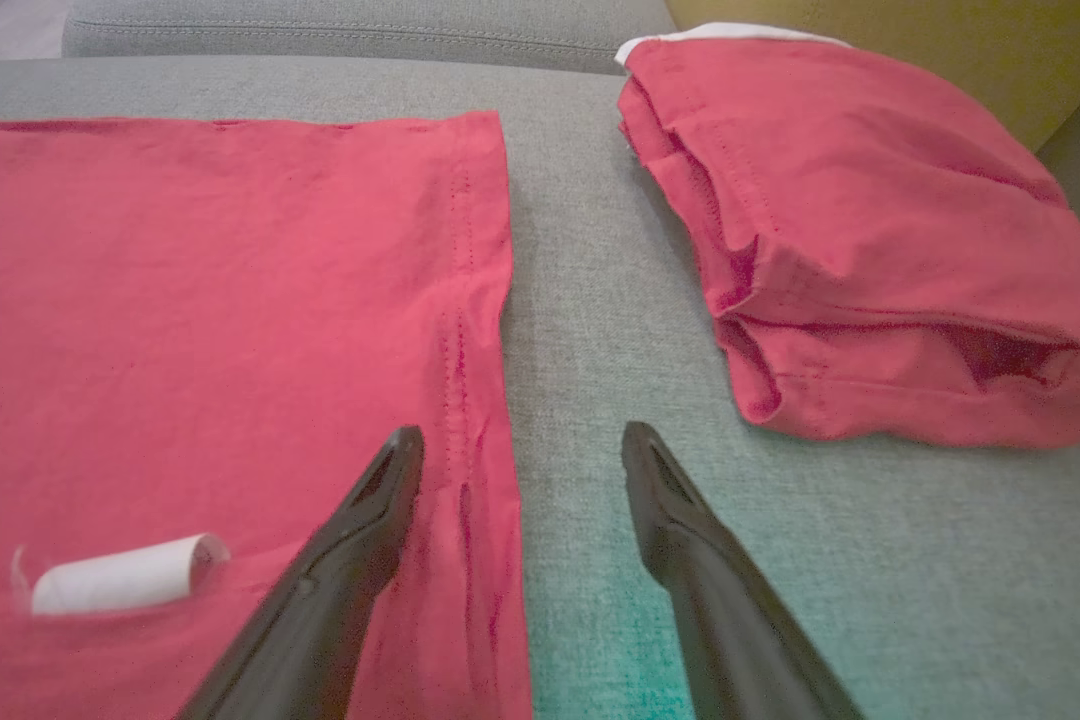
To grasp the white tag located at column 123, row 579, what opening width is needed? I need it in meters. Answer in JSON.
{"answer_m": 0.011}
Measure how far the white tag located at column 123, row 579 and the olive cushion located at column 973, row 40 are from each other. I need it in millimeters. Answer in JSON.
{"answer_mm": 576}
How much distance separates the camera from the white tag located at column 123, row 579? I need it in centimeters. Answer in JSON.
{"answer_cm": 8.4}
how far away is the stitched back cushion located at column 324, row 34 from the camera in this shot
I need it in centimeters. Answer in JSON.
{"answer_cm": 37.3}
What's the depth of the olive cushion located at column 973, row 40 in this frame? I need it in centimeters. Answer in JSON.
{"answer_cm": 34.7}
